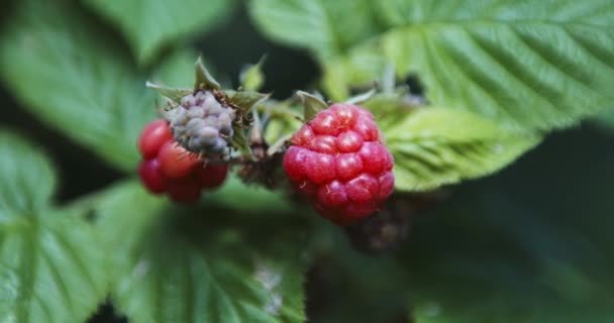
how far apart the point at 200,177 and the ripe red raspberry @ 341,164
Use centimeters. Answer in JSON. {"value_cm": 2.8}
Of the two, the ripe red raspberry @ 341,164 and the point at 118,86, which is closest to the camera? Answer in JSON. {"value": "ripe red raspberry @ 341,164"}
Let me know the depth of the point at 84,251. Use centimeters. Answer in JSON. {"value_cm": 20.0}
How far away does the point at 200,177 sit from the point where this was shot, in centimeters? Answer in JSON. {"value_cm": 17.7}
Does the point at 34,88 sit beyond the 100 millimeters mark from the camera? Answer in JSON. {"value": true}
